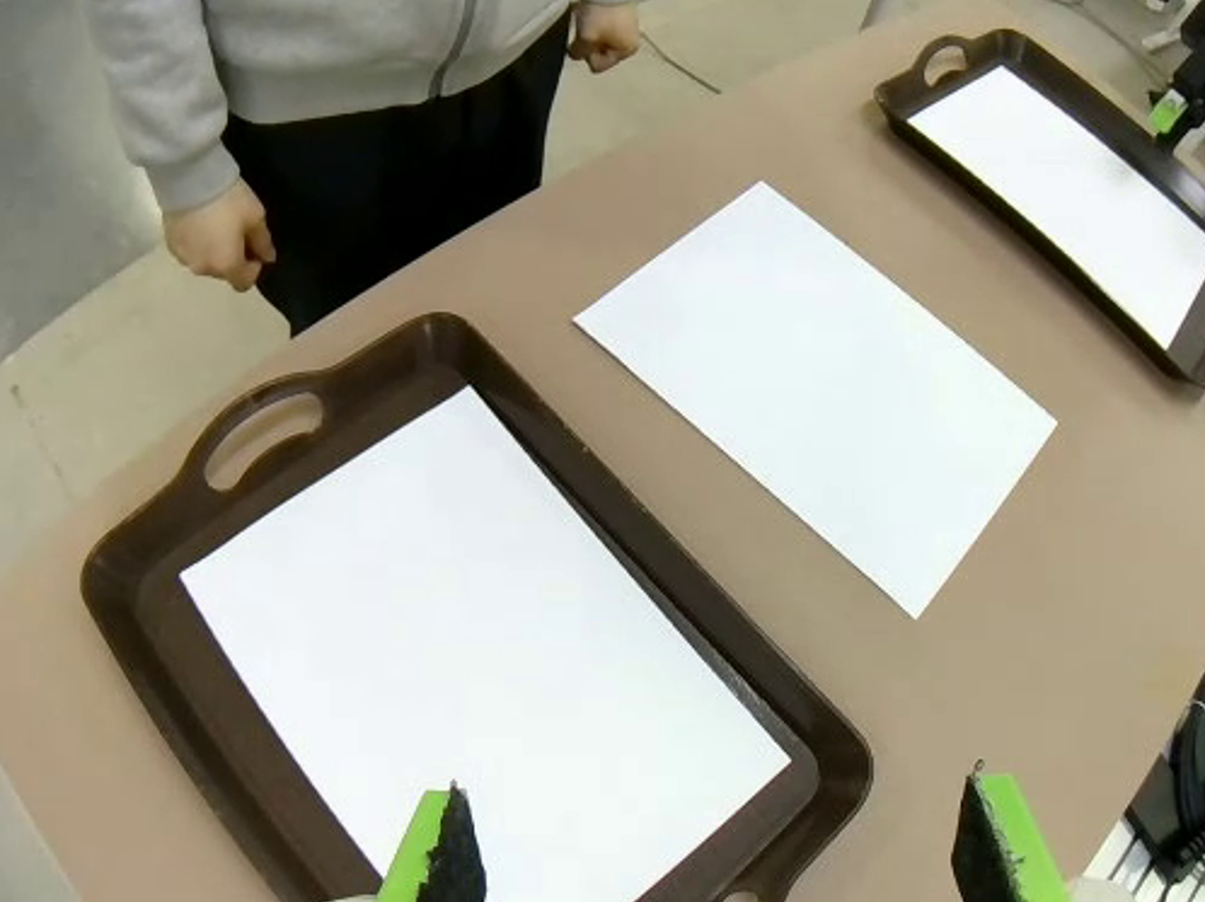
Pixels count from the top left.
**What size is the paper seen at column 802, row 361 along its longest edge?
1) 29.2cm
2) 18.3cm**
1) 29.2cm

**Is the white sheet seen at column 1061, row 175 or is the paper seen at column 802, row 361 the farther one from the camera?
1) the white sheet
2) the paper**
1) the white sheet

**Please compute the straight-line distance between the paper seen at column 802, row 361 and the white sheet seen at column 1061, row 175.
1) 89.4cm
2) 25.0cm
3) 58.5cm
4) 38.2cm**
4) 38.2cm

